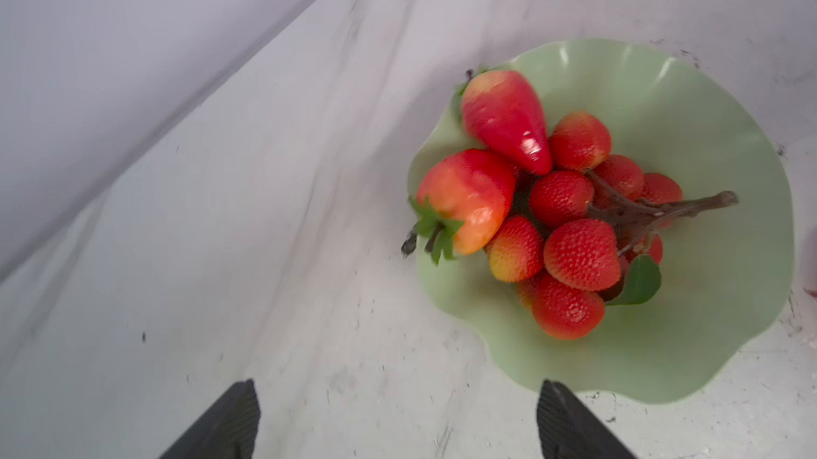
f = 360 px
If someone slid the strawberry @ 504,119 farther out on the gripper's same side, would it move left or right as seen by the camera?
right
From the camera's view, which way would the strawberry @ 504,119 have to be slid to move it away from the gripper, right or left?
right
